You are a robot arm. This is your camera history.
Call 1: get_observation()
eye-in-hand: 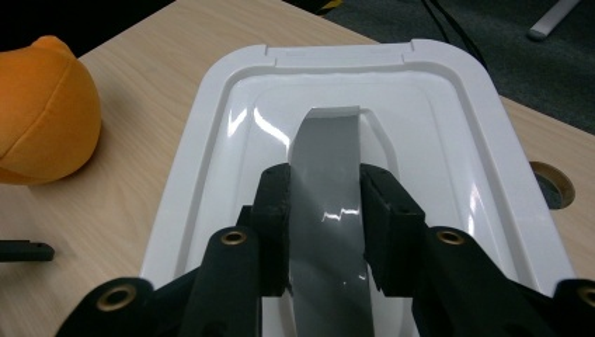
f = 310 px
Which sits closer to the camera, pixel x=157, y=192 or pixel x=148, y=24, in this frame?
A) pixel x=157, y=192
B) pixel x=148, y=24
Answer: A) pixel x=157, y=192
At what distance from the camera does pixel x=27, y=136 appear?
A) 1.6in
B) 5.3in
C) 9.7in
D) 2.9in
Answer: C) 9.7in
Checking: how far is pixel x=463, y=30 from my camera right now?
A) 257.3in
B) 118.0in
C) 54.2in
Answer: C) 54.2in
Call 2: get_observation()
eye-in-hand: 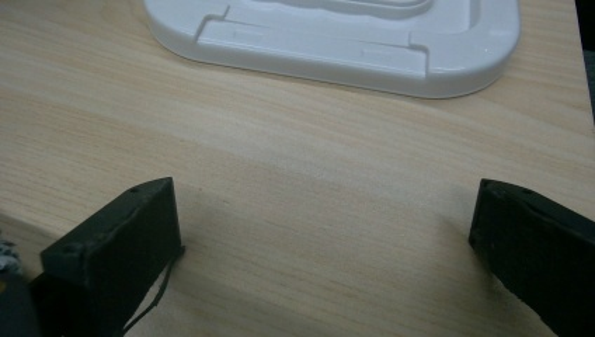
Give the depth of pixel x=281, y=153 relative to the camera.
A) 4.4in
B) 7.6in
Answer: A) 4.4in
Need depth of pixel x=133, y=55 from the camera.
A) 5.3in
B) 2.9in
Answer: A) 5.3in
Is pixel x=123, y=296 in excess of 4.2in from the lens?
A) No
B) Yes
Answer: A) No
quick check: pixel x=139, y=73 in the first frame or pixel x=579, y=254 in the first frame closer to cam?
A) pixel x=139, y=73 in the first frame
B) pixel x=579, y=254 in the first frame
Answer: B) pixel x=579, y=254 in the first frame
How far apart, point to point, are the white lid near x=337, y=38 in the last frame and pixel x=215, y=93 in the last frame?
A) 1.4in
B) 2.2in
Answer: B) 2.2in
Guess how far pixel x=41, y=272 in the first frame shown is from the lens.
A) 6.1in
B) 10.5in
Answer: B) 10.5in
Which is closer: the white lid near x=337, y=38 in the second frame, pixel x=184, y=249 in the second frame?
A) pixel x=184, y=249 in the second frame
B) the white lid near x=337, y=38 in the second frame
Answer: A) pixel x=184, y=249 in the second frame
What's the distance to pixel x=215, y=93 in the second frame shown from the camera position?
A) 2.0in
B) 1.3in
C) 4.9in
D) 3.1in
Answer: C) 4.9in
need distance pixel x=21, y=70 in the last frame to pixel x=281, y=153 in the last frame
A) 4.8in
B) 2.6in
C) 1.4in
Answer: A) 4.8in
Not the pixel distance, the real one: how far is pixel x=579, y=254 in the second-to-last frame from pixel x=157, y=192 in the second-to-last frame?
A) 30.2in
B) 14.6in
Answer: B) 14.6in
